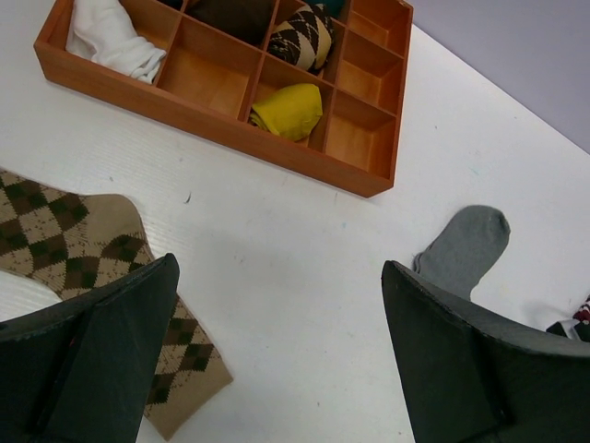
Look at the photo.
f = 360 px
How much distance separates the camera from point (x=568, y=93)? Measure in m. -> 0.564 m from the camera.
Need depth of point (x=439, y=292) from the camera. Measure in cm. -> Around 10.7 cm.
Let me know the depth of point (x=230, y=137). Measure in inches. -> 14.0 in from the camera.
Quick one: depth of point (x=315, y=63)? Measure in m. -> Roughly 0.403 m from the viewpoint.
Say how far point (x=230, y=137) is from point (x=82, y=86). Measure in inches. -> Looks like 5.3 in.
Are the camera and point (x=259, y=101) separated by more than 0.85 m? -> No.
